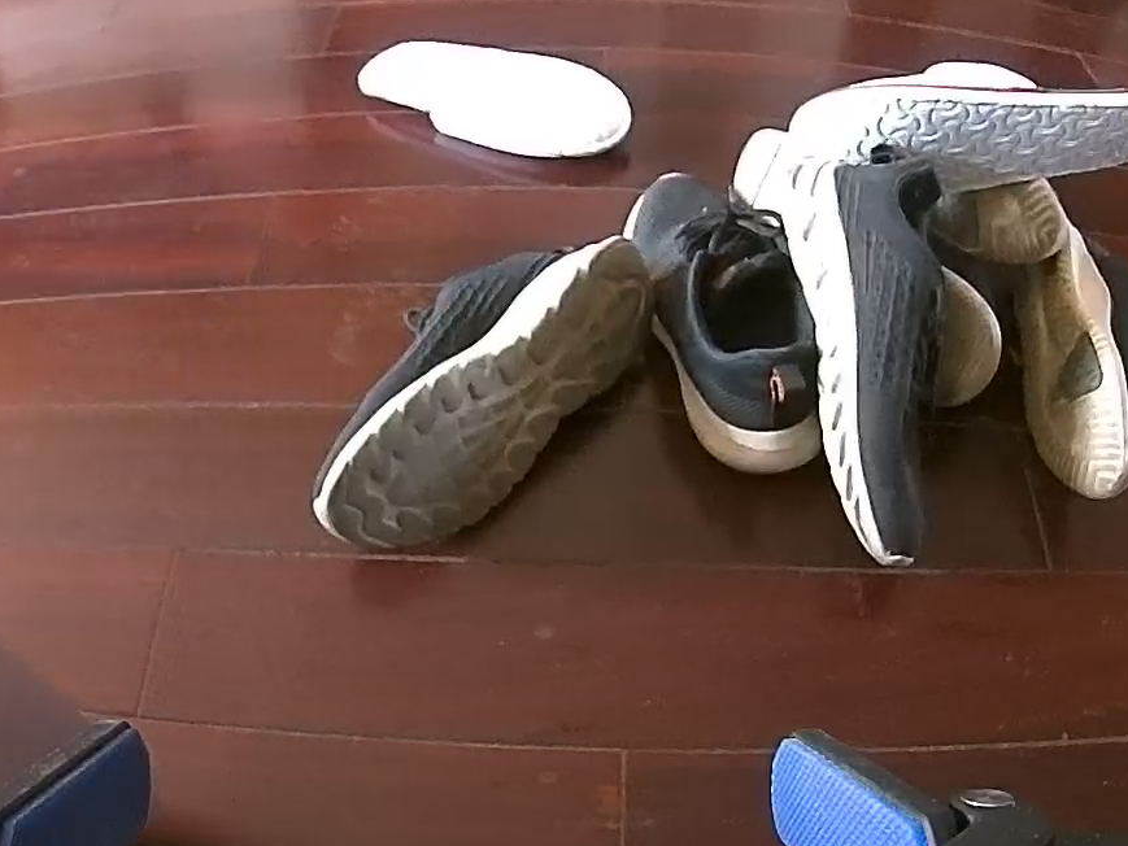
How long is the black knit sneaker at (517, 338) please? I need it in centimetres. about 25.2 centimetres
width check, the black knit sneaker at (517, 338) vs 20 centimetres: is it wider no
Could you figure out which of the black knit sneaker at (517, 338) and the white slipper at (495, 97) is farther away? the white slipper
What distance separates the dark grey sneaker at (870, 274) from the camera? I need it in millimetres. about 523 millimetres
